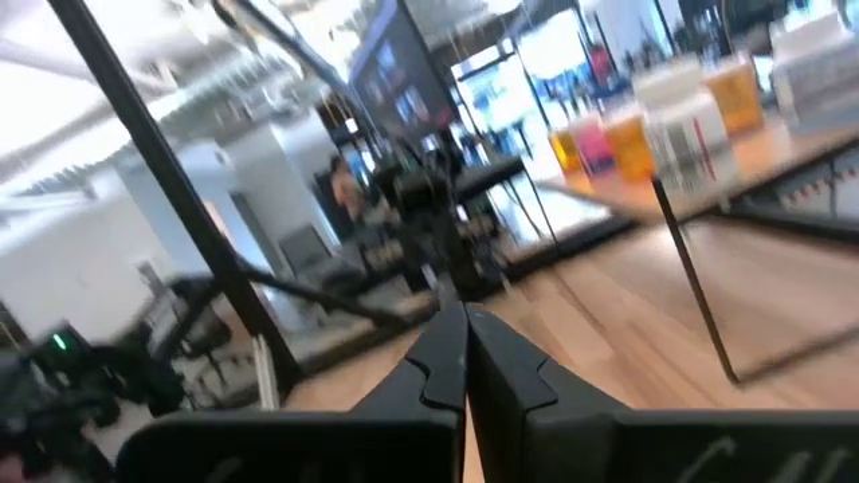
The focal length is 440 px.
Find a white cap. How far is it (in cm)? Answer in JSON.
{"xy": [673, 81], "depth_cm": 30.5}
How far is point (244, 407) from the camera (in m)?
0.78
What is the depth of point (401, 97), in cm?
126.3
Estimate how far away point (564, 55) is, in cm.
406.9
